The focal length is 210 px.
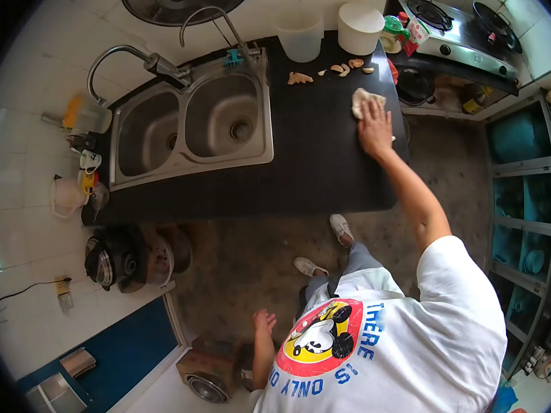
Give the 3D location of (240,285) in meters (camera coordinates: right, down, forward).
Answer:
(-0.252, 0.556, 1.415)

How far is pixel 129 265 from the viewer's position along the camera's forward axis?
78.8 cm

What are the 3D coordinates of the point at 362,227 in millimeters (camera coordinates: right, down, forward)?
(540, 131, 1242)

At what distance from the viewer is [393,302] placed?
0.718 feet

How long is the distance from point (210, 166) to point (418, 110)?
1297mm

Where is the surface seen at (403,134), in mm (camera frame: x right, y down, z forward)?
(335, -195, 464)

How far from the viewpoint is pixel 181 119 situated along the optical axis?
2.017ft

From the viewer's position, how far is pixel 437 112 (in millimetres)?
999

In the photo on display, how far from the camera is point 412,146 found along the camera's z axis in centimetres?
116.4

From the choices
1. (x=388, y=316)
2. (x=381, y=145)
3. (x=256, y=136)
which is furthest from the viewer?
(x=256, y=136)

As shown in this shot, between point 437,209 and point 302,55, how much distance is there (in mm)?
528

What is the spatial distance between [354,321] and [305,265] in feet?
3.548

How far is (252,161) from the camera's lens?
55.7 cm

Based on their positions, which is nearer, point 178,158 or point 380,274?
point 380,274

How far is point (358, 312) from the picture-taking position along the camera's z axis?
9.28 inches

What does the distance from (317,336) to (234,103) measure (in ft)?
2.551

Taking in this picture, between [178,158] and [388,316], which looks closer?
[388,316]

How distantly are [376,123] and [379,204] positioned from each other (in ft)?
0.775

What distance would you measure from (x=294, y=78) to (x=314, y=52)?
119 millimetres

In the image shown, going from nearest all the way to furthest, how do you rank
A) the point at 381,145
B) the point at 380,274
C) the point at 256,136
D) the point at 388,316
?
the point at 388,316, the point at 381,145, the point at 380,274, the point at 256,136

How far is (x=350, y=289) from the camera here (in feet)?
1.410

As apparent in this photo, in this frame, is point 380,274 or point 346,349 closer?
point 346,349

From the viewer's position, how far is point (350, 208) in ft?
2.229
